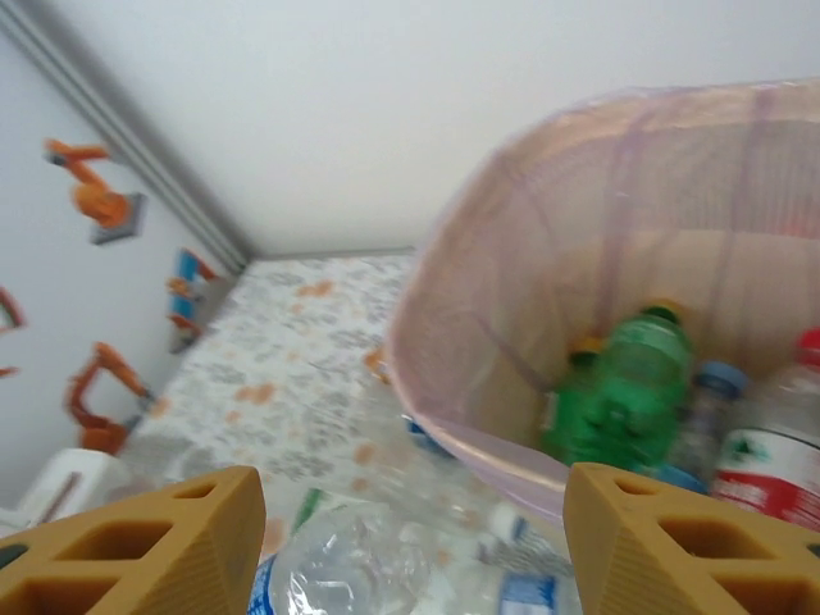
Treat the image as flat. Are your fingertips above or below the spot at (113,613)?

above

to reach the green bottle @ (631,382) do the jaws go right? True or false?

true

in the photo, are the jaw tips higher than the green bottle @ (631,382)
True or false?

false

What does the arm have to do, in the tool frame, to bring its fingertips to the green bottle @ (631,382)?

right: 14.3 cm, then down: 11.8 cm, then forward: 20.5 cm

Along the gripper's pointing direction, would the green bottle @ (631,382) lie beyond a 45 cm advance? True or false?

false

